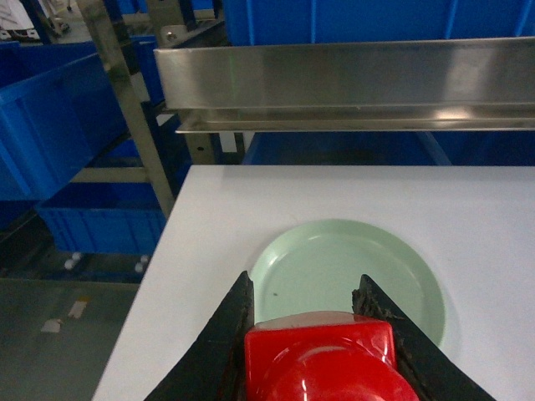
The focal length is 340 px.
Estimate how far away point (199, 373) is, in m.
0.06
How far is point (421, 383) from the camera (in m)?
0.06
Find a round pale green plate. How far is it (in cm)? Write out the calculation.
Position in the image: (309, 271)
Endpoints: (255, 265), (439, 288)
Span in pixels = √((439 − 255)² + (288 − 265)²) = 185 px
True span ≈ 17.9 cm
Depth = focal length × true span / span in pixels = 340 × 17.9 / 185 = 32.9 cm
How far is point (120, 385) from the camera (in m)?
0.29
